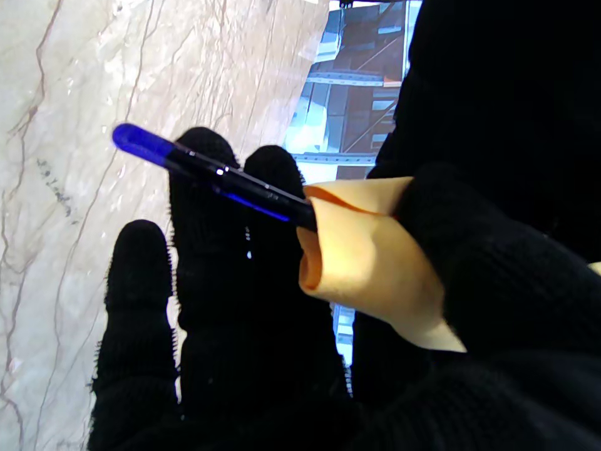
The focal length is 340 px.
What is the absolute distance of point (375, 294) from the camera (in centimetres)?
7.4

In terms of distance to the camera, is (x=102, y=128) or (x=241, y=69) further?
(x=241, y=69)

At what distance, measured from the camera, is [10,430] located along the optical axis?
0.591ft

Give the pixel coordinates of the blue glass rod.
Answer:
(206, 173)

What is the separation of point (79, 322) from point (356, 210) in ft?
0.709

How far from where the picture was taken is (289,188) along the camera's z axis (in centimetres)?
8.9

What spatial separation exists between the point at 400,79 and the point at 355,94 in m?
0.100

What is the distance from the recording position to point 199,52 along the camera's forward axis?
0.300 meters

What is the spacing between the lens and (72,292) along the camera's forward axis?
20.7cm

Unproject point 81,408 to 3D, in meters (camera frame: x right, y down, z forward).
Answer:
(-0.153, 0.127, 0.233)

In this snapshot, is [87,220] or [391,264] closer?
[391,264]

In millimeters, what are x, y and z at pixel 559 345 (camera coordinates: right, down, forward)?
(39, 18, 52)

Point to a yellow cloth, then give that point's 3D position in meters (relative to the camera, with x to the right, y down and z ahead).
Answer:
(369, 269), at (0.015, 0.010, 0.076)

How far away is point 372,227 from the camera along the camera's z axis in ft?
0.274

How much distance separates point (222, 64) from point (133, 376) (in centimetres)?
32.9

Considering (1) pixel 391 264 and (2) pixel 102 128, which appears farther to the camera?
(2) pixel 102 128

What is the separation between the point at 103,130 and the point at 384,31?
2.635 feet

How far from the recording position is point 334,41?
823 millimetres

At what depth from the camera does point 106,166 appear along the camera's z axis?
8.46 inches
